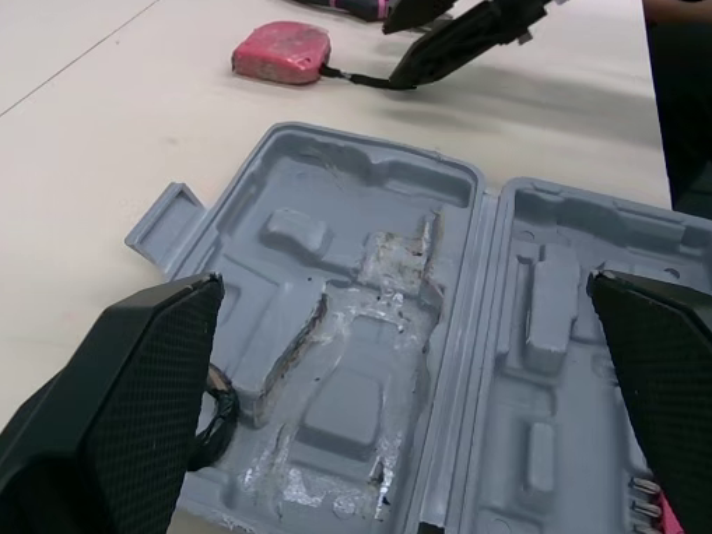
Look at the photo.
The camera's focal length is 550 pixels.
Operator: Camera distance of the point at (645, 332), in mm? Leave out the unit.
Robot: 83
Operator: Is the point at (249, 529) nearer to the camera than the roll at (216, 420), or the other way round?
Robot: point at (249, 529)
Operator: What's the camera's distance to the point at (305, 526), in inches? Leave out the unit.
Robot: 7.1
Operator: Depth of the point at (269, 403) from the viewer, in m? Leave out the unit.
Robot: 0.206
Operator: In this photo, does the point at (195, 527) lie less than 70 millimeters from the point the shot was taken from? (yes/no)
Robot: No
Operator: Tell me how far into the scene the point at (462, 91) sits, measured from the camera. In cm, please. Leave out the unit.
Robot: 37.1
